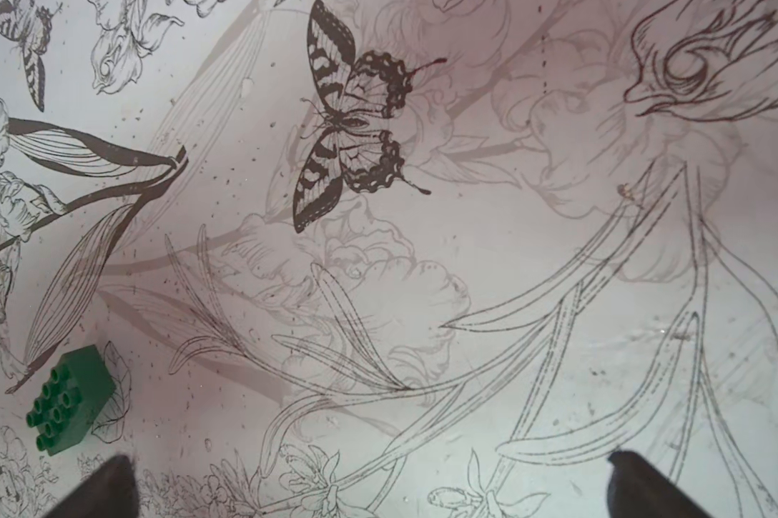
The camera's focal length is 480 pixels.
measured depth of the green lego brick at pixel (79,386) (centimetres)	28.5
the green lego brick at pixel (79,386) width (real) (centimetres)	3.6
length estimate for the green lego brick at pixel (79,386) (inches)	2.6
